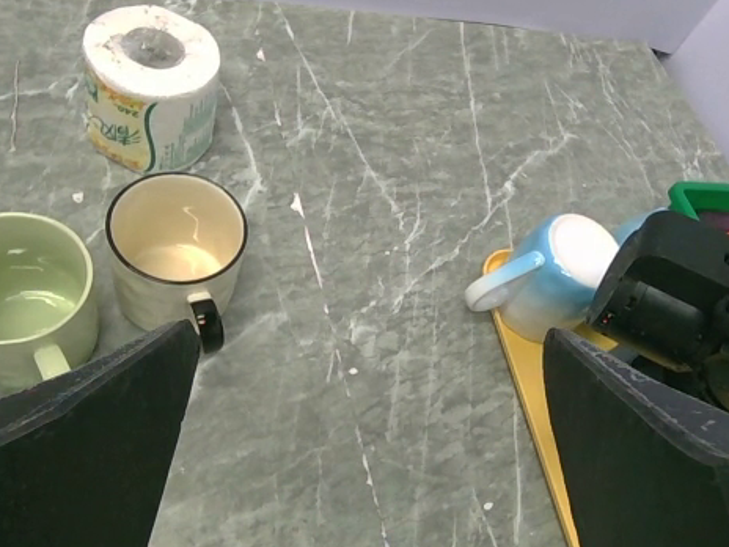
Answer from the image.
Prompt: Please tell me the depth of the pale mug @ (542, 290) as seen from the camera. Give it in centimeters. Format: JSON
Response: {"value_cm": 49.8}

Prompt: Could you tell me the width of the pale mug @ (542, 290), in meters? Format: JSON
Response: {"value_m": 0.081}

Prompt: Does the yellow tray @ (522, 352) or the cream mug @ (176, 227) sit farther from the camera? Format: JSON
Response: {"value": "yellow tray"}

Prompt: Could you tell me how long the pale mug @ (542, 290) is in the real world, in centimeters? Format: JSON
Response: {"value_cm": 11.4}

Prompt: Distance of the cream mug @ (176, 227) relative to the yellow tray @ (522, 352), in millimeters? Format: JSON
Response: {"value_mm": 304}

